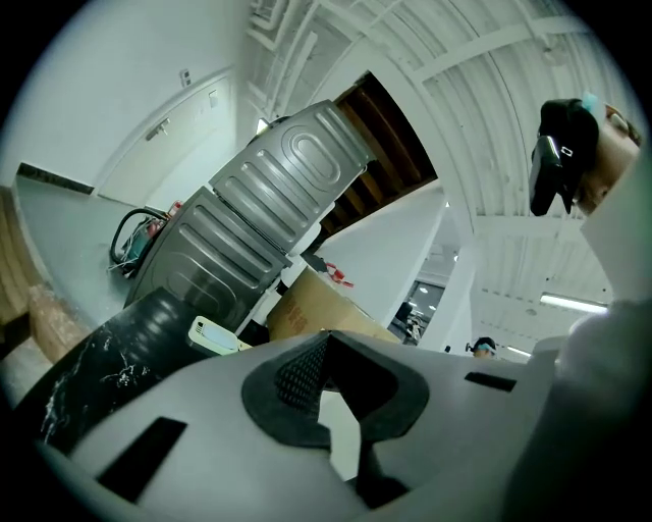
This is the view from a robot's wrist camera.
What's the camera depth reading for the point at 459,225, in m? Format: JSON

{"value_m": 1.53}

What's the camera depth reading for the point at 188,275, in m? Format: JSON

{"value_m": 0.53}

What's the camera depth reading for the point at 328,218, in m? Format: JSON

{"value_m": 2.36}

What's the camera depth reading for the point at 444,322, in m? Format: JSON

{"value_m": 1.36}

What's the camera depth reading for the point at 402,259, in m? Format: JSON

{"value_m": 1.32}

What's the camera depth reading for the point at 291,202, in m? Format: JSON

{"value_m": 0.70}

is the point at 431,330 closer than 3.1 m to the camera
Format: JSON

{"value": true}

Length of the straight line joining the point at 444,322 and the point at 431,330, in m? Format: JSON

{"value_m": 0.17}

